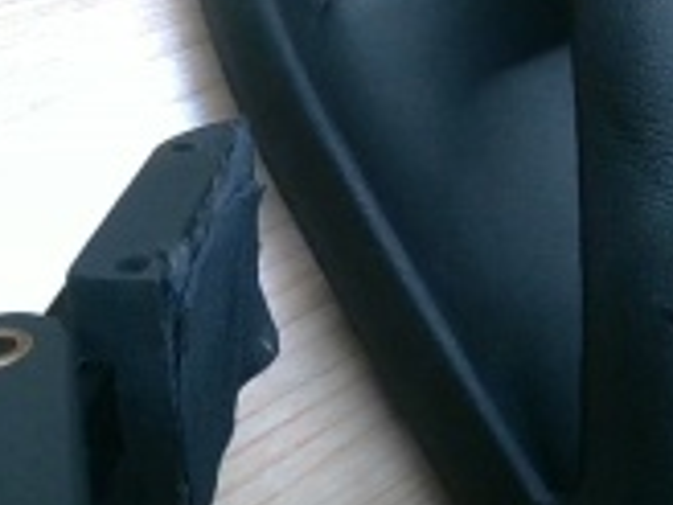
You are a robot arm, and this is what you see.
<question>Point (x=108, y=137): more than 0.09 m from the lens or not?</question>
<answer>yes</answer>
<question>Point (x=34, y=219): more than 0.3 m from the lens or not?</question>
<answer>no</answer>
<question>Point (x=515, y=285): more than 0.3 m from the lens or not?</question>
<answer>no</answer>
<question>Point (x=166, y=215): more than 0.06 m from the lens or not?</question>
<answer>yes</answer>
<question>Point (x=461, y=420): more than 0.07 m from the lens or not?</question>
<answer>yes</answer>
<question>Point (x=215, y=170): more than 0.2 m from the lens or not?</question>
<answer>no</answer>
